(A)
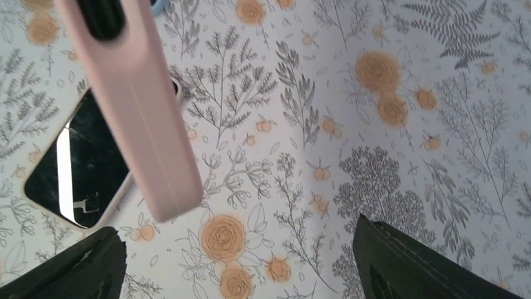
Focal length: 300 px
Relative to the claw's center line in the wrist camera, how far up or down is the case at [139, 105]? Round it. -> 6 centimetres up.
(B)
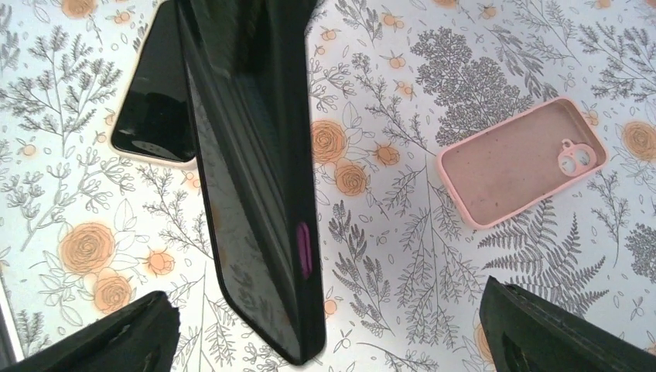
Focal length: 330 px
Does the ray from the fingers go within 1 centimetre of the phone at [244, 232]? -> No.
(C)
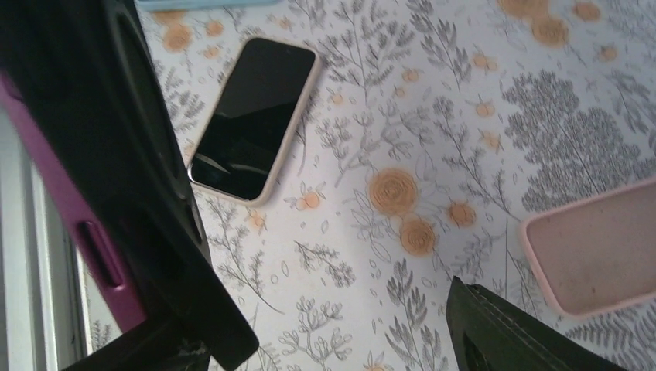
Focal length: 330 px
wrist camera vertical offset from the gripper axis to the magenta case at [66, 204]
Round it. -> 4 centimetres up.
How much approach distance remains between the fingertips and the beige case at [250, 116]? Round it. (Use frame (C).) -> Approx. 21 centimetres.
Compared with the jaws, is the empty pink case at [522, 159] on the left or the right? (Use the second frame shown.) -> Right.
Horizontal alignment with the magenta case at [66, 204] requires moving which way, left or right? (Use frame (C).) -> Left.
